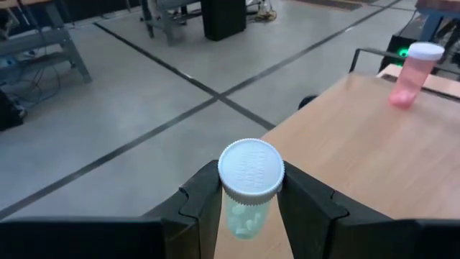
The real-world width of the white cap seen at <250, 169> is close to 2.5 centimetres.
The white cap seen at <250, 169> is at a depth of 9.0 centimetres.
